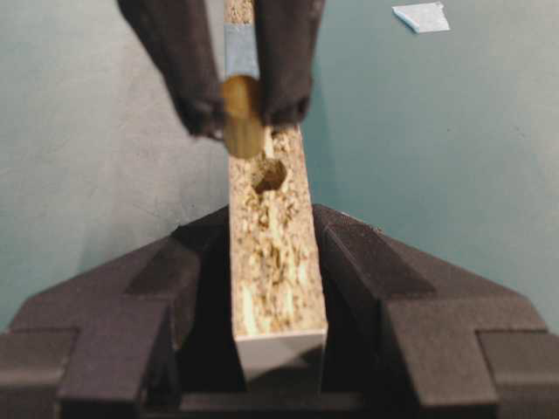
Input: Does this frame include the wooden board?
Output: Yep.
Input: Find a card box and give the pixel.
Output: I can't spot any card box.
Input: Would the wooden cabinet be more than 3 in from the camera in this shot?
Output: This image doesn't seem to have a wooden cabinet in it.
